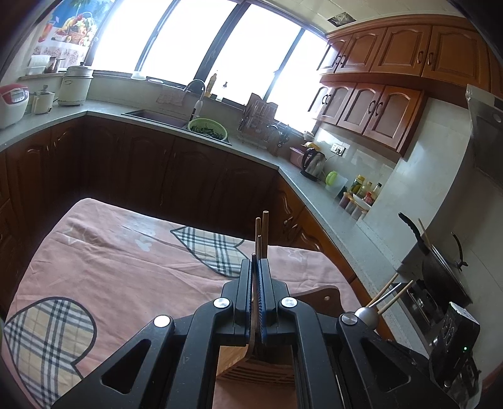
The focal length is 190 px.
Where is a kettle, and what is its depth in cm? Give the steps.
Pixel: (313, 159)
Edge pixels: (301, 160), (323, 167)
Size in pixels = √((323 - 301)² + (167 - 160)²) = 23 px
True size ≈ 17.3 cm
Distance from the camera = focal length × true size / size in pixels = 190 × 17.3 / 23 = 142.9 cm
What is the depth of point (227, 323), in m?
0.070
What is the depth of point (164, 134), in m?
0.984
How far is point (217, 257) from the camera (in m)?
0.378
